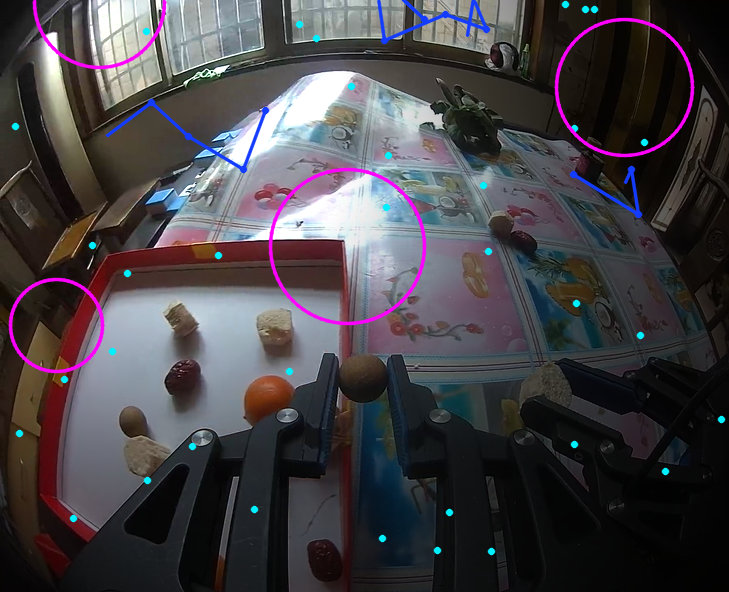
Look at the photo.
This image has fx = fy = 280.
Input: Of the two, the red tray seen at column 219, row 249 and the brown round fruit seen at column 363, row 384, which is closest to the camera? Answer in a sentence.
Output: Depth-wise, of the red tray seen at column 219, row 249 and the brown round fruit seen at column 363, row 384, the nearer is the brown round fruit.
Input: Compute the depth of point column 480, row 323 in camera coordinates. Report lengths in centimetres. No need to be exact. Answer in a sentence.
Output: The z-distance from the camera to point column 480, row 323 is 21 cm.
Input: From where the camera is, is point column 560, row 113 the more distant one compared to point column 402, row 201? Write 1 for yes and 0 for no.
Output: 1
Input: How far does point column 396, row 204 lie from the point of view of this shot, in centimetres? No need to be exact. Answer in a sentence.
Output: The distance between the camera and point column 396, row 204 comes out to 30 cm.
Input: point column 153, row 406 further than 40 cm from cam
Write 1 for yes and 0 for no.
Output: 0
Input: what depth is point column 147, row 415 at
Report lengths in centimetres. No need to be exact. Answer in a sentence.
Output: From the lens, point column 147, row 415 is about 15 cm away.
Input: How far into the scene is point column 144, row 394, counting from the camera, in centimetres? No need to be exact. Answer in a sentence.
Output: From the lens, point column 144, row 394 is about 16 cm away.
